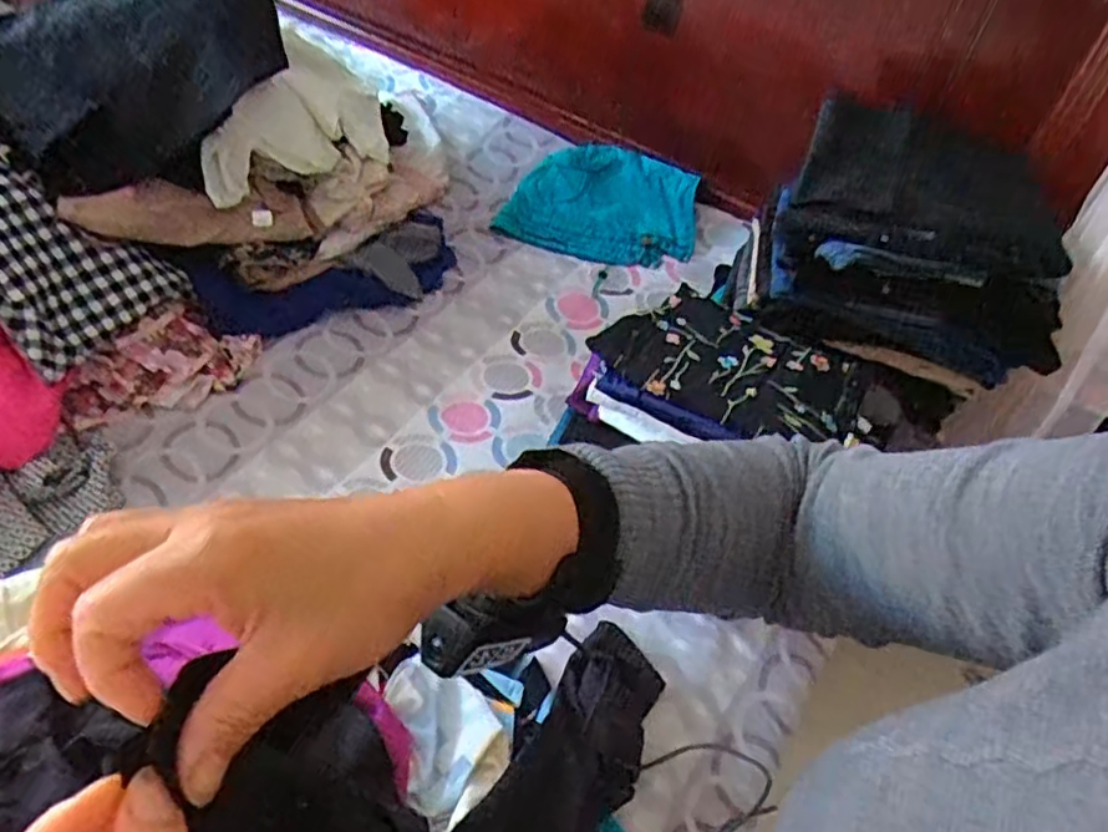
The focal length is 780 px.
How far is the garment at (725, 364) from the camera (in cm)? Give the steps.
Opposite edges: (617, 319), (885, 435)
Actual size ≈ 32.0 cm
Apparent size = √((885 - 617)² + (435 - 319)²) = 292 px
Depth = focal length × actual size / apparent size = 780 × 32.0 / 292 = 85.5 cm
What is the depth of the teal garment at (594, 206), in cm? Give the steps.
Opposite edges: (515, 188), (697, 238)
Actual size ≈ 33.7 cm
Apparent size = √((697 - 515)² + (238 - 188)²) = 189 px
Depth = focal length × actual size / apparent size = 780 × 33.7 / 189 = 139.1 cm
